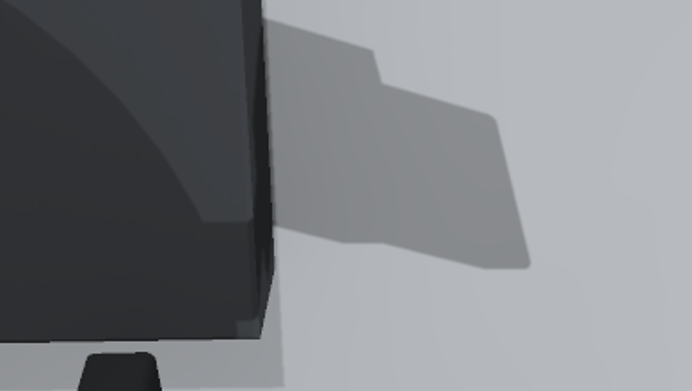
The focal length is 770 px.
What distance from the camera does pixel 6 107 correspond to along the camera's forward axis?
0.103 metres

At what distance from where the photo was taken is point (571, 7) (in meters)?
0.133

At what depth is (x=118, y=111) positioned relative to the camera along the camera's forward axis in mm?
103

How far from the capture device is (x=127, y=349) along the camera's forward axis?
0.147m

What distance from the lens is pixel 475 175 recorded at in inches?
5.52

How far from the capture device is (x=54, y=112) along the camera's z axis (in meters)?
0.103

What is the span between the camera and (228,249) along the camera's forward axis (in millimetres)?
109
